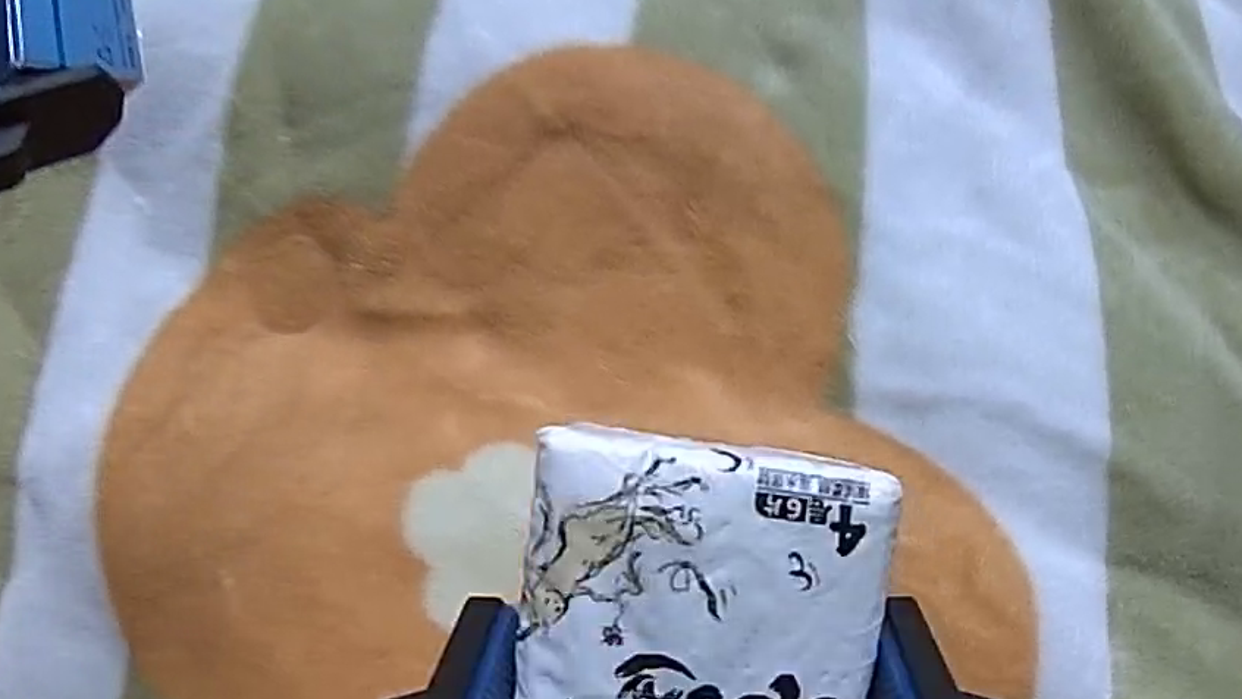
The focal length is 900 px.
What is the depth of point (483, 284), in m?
0.214
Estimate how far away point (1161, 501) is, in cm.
20.4
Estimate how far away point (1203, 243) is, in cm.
21.6
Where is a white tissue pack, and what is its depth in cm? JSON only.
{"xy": [705, 657], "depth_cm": 10.5}
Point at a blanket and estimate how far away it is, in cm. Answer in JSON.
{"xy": [977, 55], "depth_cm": 22.6}
